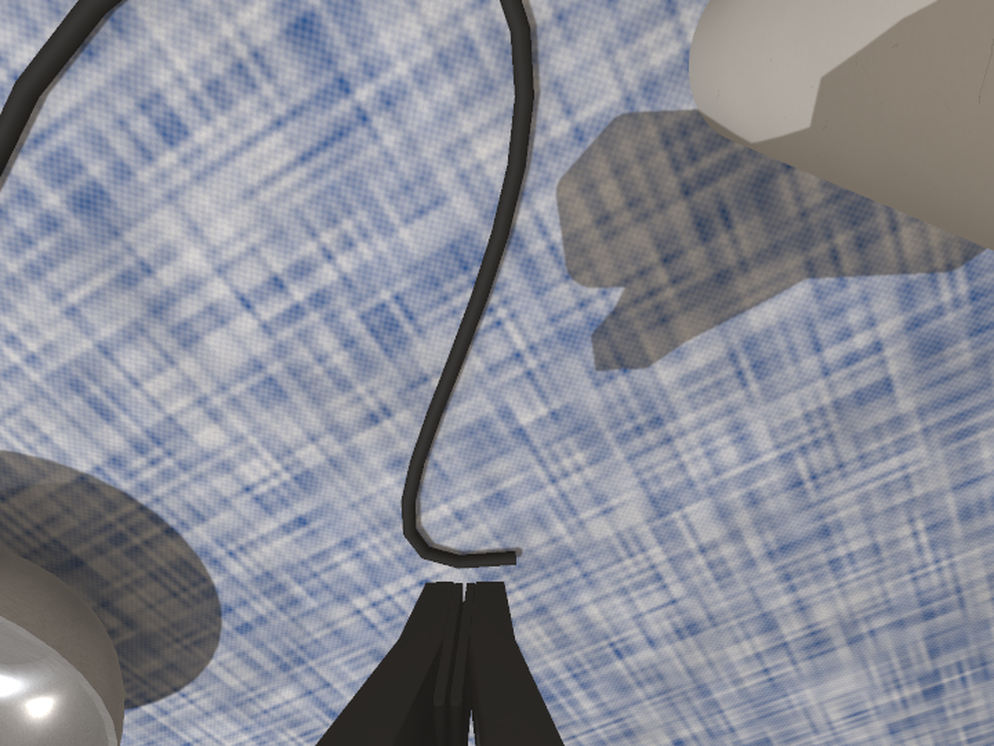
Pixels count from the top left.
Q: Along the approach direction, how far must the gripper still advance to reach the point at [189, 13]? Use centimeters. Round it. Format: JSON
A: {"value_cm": 5}
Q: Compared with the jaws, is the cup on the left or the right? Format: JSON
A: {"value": "right"}
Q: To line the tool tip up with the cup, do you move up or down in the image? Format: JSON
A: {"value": "up"}
